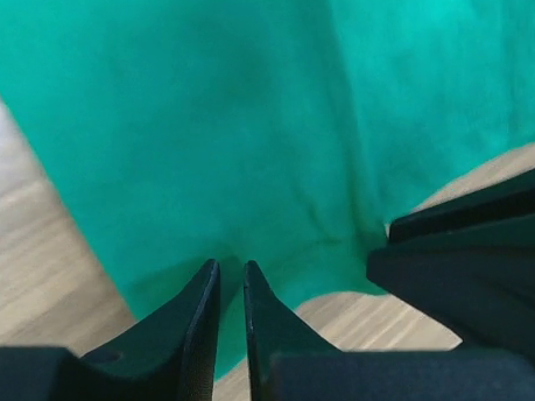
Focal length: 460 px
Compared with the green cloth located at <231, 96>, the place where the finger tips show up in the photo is lower.
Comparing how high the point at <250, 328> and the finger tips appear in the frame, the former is lower.
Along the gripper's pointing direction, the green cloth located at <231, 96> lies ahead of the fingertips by 39 mm.
